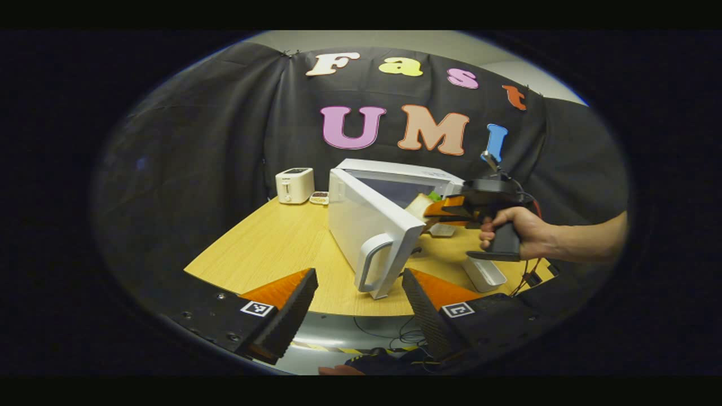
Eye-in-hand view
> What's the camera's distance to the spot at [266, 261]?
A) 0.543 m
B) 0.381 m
B
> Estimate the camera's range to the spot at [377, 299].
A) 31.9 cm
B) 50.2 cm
A
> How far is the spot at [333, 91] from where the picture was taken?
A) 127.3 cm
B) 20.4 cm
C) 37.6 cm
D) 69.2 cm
D
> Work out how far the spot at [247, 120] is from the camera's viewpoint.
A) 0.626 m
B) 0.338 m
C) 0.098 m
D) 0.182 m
A
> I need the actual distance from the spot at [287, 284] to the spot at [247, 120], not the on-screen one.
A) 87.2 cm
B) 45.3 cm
A
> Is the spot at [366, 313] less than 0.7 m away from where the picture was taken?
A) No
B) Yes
B
